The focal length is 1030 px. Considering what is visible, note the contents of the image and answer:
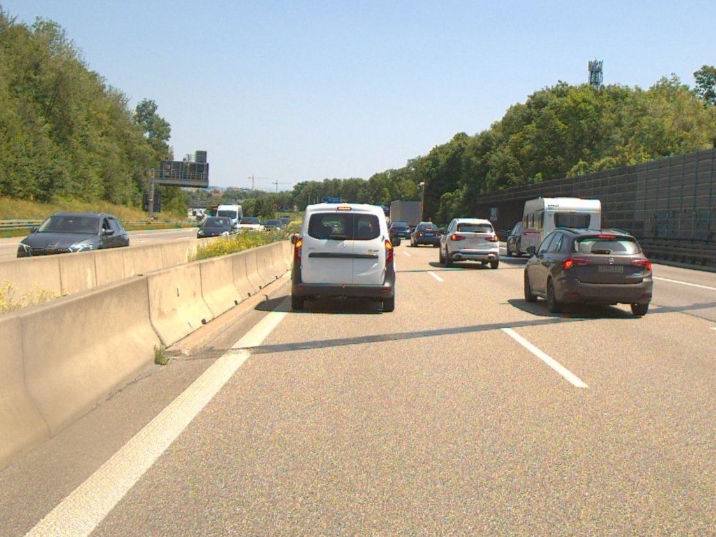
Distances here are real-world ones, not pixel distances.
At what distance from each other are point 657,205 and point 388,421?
47.9m

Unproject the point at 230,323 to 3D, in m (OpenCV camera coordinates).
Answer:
(-1.79, 0.74, 14.62)

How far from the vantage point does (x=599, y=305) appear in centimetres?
1780

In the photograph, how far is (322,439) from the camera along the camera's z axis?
7.31 meters

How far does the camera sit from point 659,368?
11.0m

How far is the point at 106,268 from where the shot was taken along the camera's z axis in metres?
18.0

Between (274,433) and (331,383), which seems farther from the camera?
(331,383)

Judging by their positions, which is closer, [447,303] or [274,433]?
[274,433]

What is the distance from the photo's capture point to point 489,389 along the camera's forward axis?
31.2 ft

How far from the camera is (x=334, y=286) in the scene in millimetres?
16703

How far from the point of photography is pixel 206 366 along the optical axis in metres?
10.8

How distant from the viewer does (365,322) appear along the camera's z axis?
15.9 m

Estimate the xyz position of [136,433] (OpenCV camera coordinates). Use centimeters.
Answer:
(-158, 112, 750)

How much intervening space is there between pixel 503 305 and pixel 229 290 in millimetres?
5493

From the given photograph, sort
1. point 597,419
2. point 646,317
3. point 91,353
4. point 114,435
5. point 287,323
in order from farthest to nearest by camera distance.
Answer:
point 646,317 > point 287,323 > point 91,353 > point 597,419 > point 114,435

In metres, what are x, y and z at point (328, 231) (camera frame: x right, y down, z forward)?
(-0.47, -0.57, 16.69)

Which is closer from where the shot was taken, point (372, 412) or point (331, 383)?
point (372, 412)

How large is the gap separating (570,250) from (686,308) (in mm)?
3521

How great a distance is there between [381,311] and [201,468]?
11538 millimetres

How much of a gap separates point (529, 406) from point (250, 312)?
9.05 metres

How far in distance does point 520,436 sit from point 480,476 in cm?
127

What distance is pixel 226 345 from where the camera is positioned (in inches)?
503

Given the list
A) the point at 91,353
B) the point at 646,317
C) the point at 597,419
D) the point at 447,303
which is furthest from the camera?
the point at 447,303
